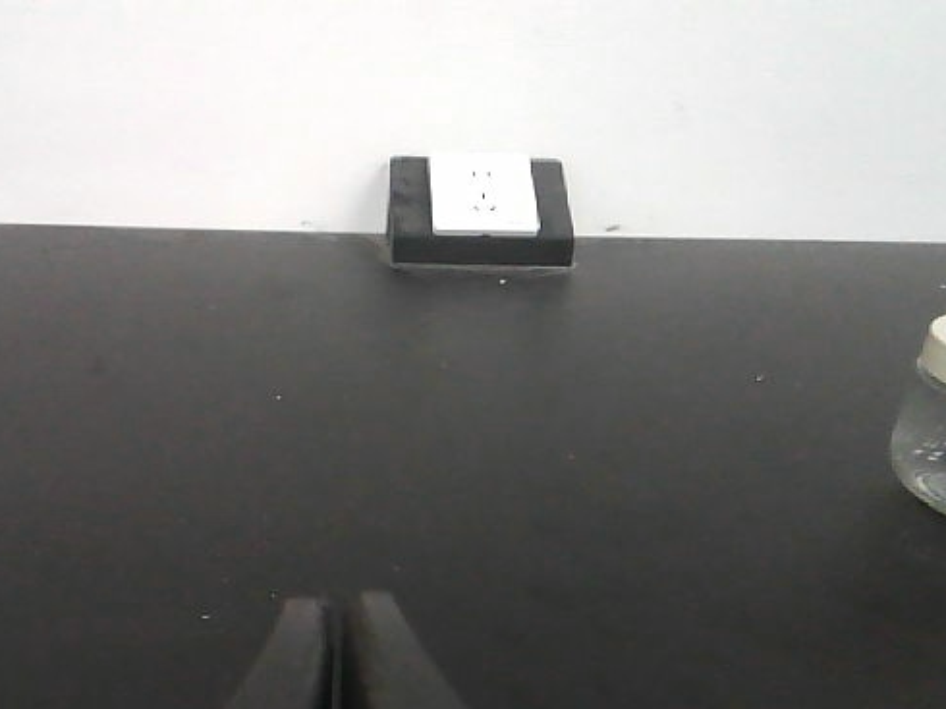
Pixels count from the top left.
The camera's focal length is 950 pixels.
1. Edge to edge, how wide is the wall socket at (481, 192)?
A grasp on the wall socket at (481, 192) requires a jaw opening of about 86 millimeters.
